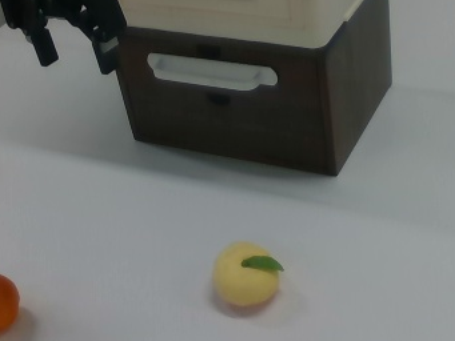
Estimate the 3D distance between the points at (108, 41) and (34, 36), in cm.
10.3
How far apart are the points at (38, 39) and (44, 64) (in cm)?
2.9
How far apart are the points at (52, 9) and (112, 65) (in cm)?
8.3
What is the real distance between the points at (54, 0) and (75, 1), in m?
0.021
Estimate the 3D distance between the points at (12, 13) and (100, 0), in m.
0.134
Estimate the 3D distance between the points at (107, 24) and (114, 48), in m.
0.041
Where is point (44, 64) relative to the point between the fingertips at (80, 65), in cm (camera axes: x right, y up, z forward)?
-4.3, 0.2, 1.6
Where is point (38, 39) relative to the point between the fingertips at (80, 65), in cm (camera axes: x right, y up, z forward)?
-4.7, 2.9, 0.4
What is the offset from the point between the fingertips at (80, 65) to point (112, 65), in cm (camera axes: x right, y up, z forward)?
4.1, -0.2, -3.8
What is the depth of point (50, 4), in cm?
80.5
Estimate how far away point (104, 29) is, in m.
0.791
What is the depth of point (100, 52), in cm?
81.8
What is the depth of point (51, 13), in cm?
82.5
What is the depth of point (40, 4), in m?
0.827
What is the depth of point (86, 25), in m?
0.804
